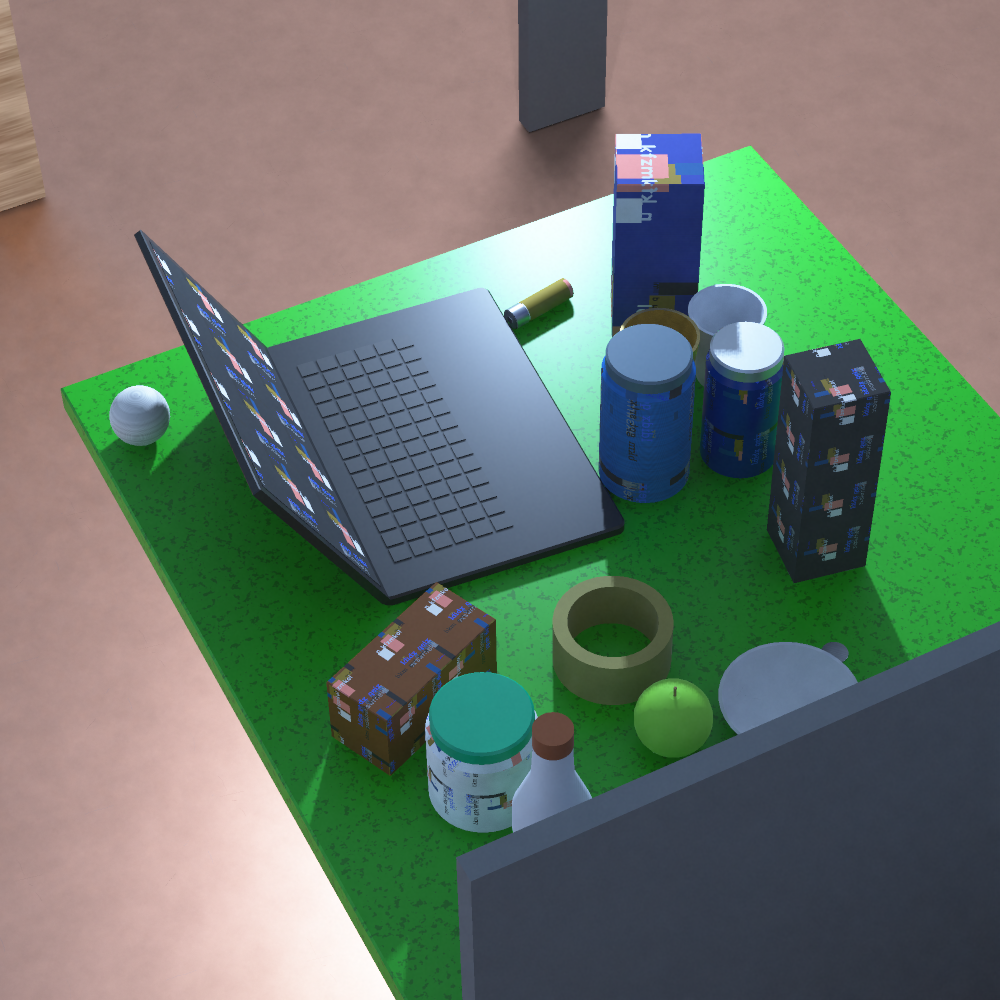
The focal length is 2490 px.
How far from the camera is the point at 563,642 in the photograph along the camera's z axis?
80.50 inches

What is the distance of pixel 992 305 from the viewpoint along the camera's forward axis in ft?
11.477

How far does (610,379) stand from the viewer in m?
2.126

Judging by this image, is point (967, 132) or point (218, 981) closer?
point (218, 981)

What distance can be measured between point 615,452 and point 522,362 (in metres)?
0.187

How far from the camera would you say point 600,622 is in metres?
2.118

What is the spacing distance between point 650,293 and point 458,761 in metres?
0.574

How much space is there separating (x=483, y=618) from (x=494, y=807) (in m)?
0.167

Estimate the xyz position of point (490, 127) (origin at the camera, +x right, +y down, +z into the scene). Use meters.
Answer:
(-0.014, -0.566, 3.777)

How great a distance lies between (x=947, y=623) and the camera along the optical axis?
83.30 inches

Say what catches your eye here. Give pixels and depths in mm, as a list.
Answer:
- coin (837, 650): 2095 mm

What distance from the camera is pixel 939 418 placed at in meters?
2.280

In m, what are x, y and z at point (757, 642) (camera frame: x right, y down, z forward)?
(0.218, 0.121, 2.104)

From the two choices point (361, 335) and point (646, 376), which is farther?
point (361, 335)

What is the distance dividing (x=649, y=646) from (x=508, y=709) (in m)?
0.167

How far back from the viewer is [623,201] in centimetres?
221.5

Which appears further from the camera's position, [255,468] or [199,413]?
[199,413]

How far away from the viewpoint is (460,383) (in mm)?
2301
